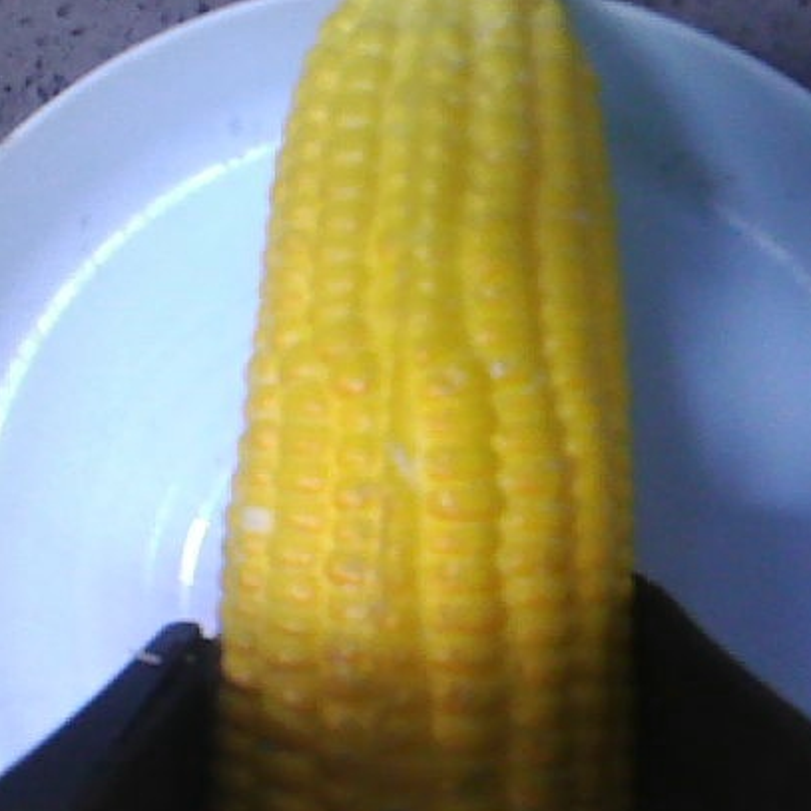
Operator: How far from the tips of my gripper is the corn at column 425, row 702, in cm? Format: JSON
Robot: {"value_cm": 2.1}
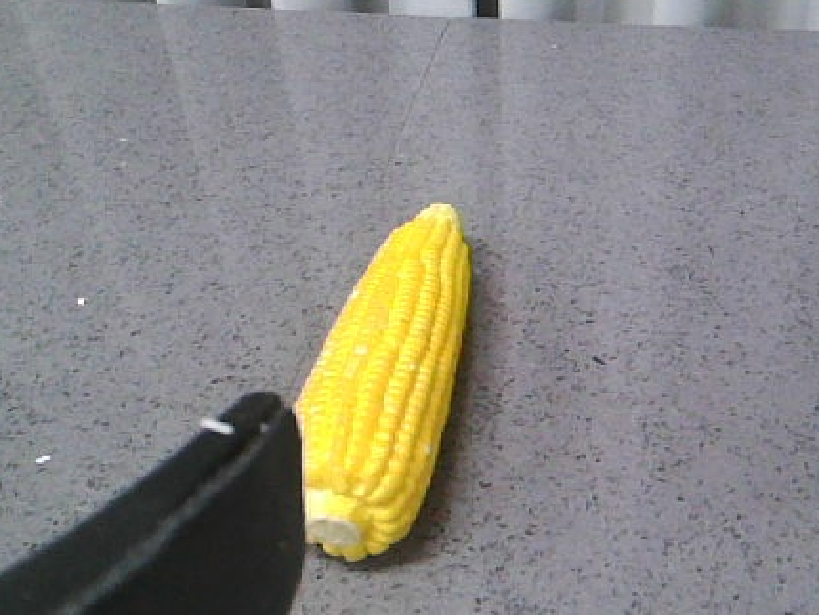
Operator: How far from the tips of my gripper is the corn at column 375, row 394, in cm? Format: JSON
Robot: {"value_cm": 20.9}
